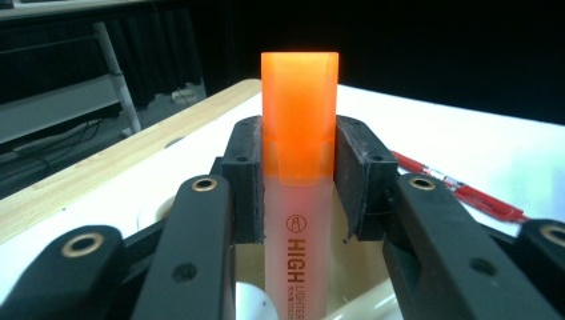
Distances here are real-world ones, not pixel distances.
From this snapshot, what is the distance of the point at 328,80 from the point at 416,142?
299 millimetres

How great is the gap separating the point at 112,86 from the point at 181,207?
1.748 meters

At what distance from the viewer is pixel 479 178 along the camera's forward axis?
28.7cm

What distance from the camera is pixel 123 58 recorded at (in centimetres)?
174.8

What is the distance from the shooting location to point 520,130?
0.363 m

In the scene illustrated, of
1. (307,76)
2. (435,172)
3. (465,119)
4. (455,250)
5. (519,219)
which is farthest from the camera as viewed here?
(465,119)

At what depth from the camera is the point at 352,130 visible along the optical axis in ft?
0.305

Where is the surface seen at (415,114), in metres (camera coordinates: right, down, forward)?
(0.186, -0.065, 0.405)

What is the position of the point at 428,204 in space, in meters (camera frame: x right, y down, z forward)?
(0.033, 0.010, 0.065)

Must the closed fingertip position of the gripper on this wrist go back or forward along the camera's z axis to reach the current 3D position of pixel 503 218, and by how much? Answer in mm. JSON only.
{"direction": "forward", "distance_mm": 129}

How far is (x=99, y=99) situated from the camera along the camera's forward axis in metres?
1.485

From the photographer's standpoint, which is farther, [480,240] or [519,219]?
[519,219]

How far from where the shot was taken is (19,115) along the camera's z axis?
123.1cm

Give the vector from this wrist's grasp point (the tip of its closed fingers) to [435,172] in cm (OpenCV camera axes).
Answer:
(14.6, 1.7, 17.7)

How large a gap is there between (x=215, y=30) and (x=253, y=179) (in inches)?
51.93

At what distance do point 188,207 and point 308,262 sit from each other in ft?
0.164

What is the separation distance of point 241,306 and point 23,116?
1627 millimetres

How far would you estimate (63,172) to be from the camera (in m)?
0.330

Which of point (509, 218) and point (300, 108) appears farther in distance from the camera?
point (509, 218)

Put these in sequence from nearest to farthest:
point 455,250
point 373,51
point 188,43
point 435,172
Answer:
point 455,250
point 435,172
point 373,51
point 188,43

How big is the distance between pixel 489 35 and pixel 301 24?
0.575m

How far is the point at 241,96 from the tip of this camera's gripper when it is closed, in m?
0.409

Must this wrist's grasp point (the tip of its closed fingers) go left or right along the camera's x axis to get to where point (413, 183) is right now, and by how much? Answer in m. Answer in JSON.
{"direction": "right", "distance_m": 0.029}

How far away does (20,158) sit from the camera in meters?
1.536

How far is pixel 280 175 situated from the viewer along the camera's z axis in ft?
0.288

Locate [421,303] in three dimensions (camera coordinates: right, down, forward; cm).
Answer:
(2.7, 2.8, 5.7)

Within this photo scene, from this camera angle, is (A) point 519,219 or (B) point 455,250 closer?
(B) point 455,250
